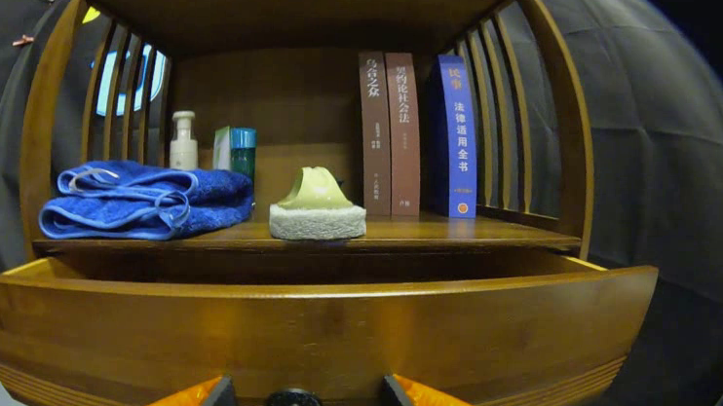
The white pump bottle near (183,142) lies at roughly 40.7 centimeters from the camera.
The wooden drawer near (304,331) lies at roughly 12.3 centimeters from the camera.
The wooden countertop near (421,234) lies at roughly 24.7 centimeters from the camera.
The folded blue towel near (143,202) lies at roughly 20.0 centimeters from the camera.
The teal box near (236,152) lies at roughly 42.0 centimeters from the camera.
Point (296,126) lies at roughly 54.1 centimeters from the camera.
